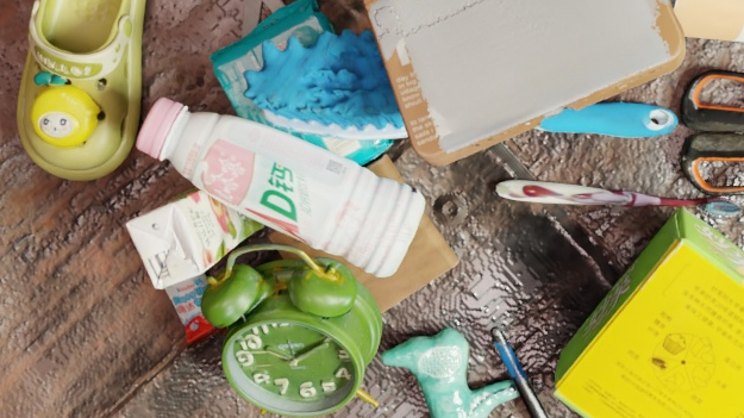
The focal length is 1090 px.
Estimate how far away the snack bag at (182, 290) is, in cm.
83.5
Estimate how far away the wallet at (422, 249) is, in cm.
83.6
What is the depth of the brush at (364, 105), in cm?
76.6
